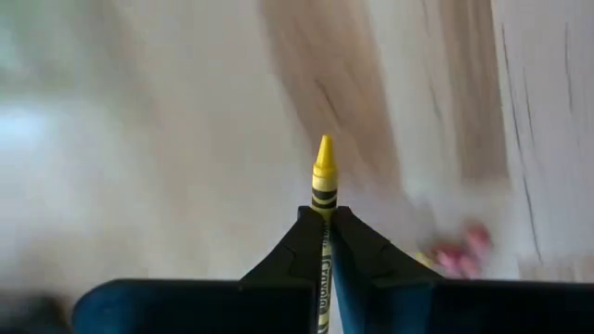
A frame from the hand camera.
What's the distance to the yellow crayon at x=323, y=176 from the camera position?
=> Approximately 9.3 centimetres
Distance from camera to the point at x=45, y=223: does it exceed 10 centimetres? Yes or no?
=> Yes
Does the point at x=572, y=147 fall at a range of less than 7 centimetres from the camera? Yes or no?
=> No
How far away from the viewer does the point at x=193, y=224 sit?
=> Approximately 16.7 centimetres
